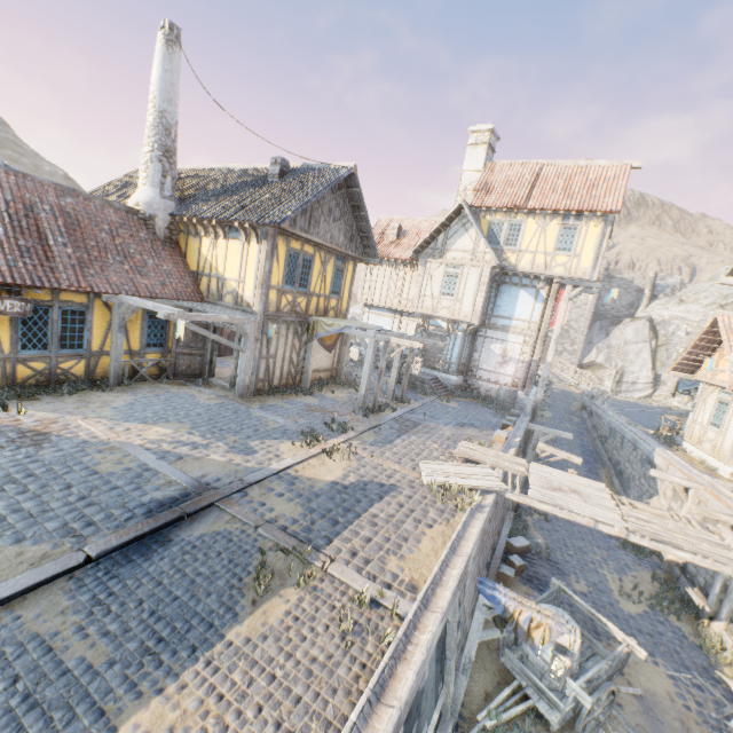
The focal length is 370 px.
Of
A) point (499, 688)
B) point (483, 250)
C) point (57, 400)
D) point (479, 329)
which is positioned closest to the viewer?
point (499, 688)

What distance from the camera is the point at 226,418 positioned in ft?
35.3

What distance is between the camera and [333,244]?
48.7 ft

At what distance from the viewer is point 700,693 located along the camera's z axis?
27.7 feet

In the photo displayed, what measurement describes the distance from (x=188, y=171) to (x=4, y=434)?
14.6 m

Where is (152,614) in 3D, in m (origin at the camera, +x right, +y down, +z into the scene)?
(-2.56, 2.98, 4.40)

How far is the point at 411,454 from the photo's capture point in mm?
10703

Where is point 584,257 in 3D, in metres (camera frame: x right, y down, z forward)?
(10.25, -5.14, 17.22)

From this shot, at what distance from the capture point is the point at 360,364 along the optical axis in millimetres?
24031

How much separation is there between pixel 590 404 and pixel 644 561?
1438 centimetres

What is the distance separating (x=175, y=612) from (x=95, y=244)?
1140 cm

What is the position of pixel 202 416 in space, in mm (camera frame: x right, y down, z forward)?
(-4754, 1441, 10602)

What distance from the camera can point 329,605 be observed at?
5.00 metres

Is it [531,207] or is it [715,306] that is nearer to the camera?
[531,207]

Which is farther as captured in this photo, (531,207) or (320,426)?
(531,207)

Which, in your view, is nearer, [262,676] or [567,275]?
[262,676]

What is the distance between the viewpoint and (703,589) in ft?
37.1

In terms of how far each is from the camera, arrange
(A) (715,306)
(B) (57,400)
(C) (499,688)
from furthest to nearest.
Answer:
(A) (715,306), (B) (57,400), (C) (499,688)

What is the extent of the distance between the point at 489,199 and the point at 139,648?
20947 mm

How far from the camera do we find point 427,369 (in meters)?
20.8

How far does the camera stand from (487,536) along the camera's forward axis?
999 cm

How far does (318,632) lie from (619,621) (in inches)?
403

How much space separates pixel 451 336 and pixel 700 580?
13.4 m
